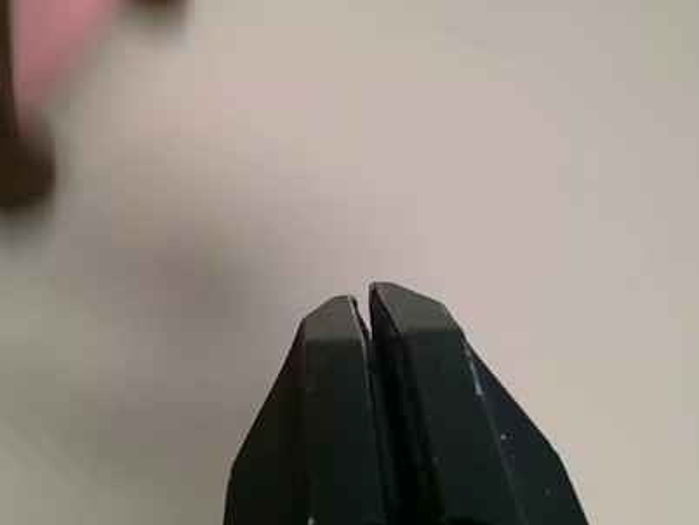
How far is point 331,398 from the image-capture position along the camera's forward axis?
0.221 ft

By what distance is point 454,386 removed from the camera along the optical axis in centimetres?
6.8

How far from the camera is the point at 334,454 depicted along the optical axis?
62mm

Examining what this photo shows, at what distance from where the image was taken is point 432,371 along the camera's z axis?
0.229 feet

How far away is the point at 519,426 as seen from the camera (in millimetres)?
68

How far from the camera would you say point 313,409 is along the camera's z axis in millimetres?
66

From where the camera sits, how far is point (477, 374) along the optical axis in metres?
0.07

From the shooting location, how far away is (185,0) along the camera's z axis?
0.23 m

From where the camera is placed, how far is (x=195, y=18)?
230 millimetres
